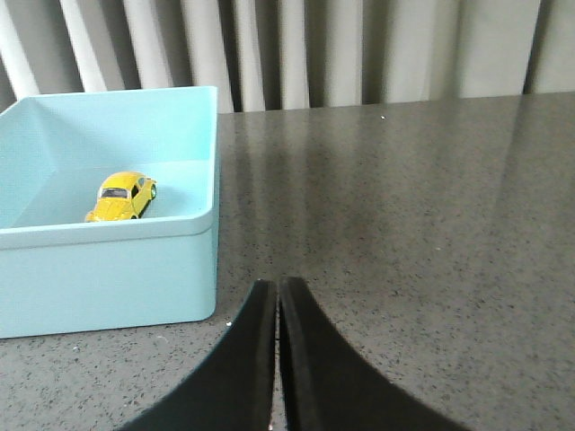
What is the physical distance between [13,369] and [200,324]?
0.436ft

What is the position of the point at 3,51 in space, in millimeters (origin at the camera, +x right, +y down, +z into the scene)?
(-455, -230, 709)

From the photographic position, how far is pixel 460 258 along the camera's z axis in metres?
0.406

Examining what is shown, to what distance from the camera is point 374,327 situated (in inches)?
13.33

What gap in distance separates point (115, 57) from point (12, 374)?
1.855 ft

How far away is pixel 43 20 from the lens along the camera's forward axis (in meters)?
0.706

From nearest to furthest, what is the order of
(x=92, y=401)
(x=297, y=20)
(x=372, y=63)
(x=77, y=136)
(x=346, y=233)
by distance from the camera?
(x=92, y=401), (x=346, y=233), (x=77, y=136), (x=297, y=20), (x=372, y=63)

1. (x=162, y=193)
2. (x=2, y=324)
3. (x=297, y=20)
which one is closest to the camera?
(x=2, y=324)

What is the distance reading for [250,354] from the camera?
0.255ft

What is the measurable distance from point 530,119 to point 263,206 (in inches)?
18.31

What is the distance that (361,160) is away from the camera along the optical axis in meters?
0.592

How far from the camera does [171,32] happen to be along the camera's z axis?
0.739m

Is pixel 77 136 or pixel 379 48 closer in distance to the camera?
pixel 77 136

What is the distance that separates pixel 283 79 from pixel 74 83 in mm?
364

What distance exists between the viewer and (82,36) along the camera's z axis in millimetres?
699

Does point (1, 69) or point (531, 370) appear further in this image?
point (1, 69)

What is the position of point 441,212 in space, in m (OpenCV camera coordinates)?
(0.164, 0.018, 0.473)

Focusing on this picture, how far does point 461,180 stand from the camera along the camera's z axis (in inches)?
20.96

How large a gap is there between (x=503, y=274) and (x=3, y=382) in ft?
1.302

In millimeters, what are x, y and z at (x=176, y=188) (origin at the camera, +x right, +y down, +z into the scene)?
(-137, -9, 541)

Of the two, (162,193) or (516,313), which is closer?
(516,313)

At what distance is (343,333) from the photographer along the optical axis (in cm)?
33.3

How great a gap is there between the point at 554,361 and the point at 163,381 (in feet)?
0.883
